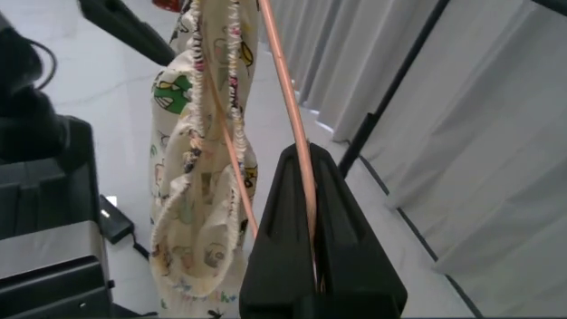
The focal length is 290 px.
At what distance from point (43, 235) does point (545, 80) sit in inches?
55.95

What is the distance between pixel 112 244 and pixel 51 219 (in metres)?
0.87

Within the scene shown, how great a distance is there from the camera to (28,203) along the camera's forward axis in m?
0.35

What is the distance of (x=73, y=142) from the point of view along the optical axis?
42.8cm

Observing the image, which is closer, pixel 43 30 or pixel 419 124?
pixel 419 124

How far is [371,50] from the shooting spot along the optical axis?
1515mm

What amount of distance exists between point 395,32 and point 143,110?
4.648 feet

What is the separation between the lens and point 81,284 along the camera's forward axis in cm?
32.2

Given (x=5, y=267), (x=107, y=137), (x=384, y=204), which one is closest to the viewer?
(x=5, y=267)

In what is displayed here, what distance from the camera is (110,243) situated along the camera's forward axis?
43.02 inches

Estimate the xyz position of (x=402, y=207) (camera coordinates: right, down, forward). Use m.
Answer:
(0.645, 0.258, 1.600)

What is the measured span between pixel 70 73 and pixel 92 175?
68.15 inches

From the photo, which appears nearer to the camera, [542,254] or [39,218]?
[39,218]

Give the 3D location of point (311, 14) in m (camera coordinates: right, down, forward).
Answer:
(0.182, -0.958, 1.946)

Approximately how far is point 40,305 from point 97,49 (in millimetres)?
2145

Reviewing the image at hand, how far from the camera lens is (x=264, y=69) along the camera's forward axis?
2.35 m

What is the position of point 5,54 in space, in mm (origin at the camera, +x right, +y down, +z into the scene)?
(-296, -112, 305)

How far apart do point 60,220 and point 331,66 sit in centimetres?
171.3

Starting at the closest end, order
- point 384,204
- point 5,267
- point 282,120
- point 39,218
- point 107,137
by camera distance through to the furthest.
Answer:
point 5,267 < point 39,218 < point 107,137 < point 384,204 < point 282,120

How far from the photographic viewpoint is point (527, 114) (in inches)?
42.81

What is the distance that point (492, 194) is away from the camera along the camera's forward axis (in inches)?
48.34

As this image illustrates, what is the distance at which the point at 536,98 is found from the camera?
1054 millimetres
